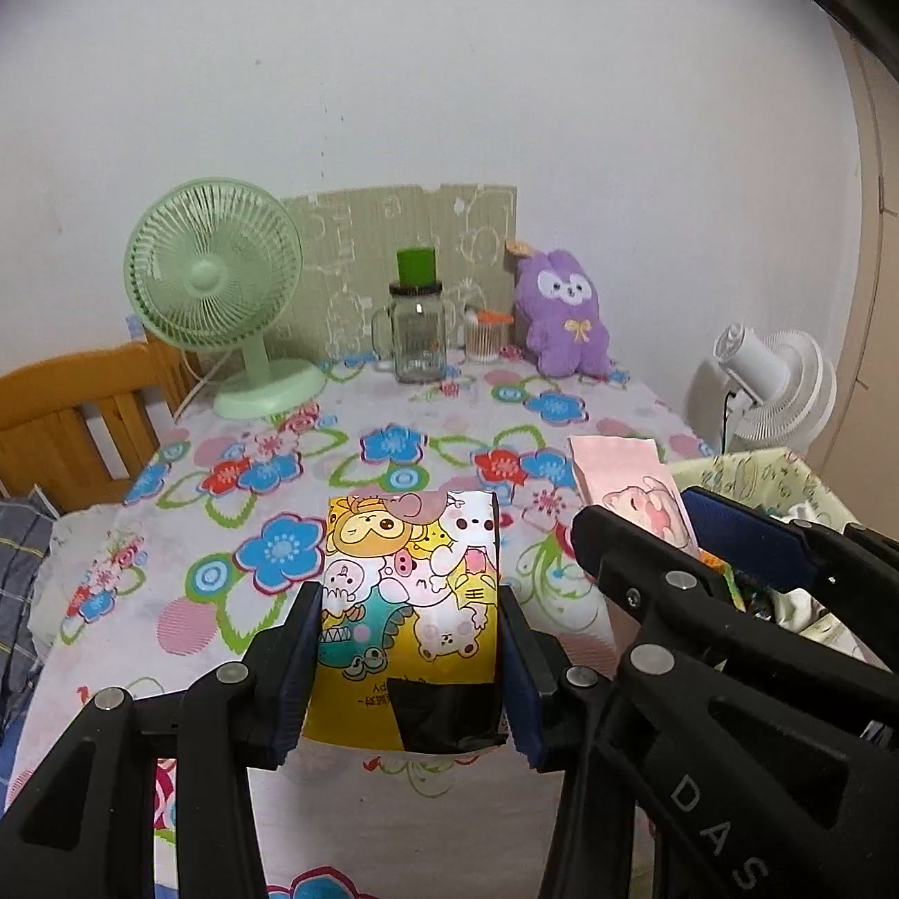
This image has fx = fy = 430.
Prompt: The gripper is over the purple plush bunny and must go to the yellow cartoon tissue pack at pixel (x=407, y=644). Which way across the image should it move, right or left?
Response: Left

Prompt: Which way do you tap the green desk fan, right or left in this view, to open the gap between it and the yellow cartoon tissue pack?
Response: Left

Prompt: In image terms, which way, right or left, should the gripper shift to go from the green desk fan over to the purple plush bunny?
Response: Right

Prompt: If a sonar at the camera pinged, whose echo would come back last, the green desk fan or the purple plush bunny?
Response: The purple plush bunny

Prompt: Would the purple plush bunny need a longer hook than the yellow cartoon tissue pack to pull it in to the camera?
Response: Yes

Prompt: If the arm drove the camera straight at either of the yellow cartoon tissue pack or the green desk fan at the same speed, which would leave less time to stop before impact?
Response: The yellow cartoon tissue pack

